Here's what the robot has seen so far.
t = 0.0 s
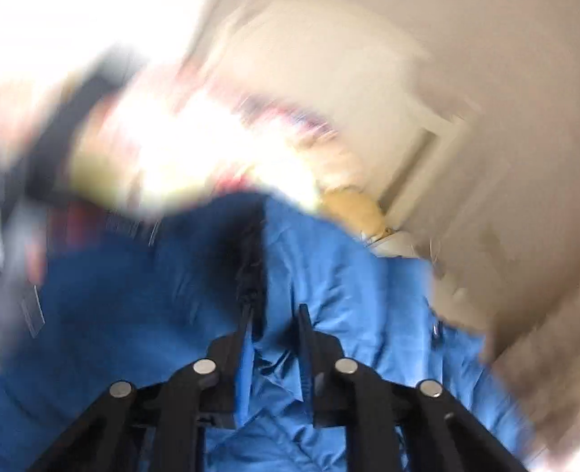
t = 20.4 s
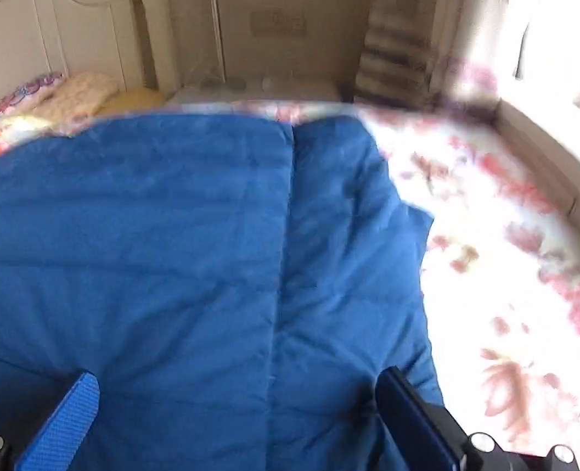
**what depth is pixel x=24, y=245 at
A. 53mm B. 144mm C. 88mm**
B

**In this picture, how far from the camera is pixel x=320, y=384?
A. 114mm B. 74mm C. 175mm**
A

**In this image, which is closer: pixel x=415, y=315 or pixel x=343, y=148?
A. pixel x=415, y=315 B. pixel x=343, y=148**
A

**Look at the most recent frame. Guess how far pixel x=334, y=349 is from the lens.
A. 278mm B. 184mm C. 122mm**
C

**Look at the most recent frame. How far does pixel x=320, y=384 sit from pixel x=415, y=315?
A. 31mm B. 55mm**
B

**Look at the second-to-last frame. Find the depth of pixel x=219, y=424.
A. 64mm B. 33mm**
A

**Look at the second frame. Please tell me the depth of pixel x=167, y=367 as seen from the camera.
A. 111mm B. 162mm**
A

